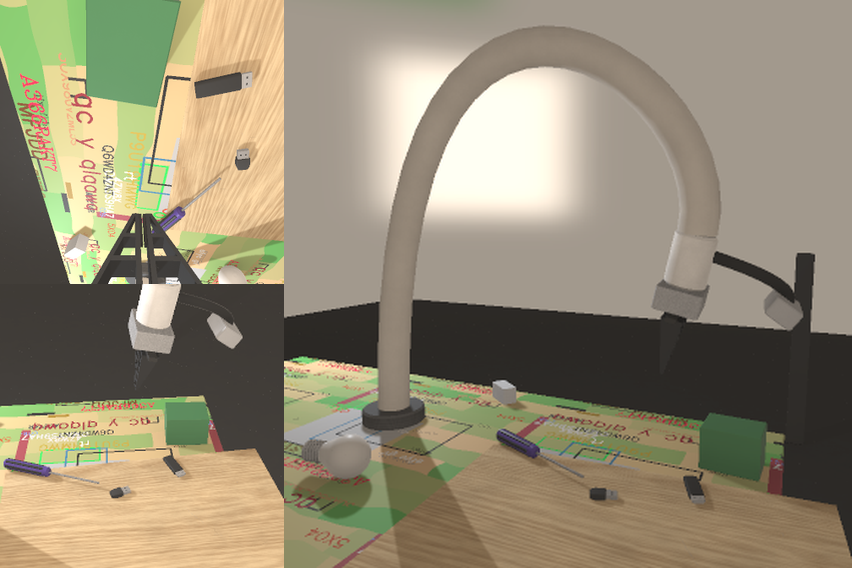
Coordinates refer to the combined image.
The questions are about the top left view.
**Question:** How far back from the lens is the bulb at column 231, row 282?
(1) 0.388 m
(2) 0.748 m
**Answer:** 1

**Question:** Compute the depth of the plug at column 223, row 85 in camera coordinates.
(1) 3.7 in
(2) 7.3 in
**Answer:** 2

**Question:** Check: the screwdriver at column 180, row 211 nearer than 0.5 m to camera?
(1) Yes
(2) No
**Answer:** 1

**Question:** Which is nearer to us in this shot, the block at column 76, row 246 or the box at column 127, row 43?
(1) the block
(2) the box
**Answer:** 2

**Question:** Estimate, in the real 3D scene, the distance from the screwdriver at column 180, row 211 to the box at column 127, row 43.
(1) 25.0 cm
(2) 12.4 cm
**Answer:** 1

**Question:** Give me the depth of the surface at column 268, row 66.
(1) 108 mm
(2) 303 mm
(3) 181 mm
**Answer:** 3

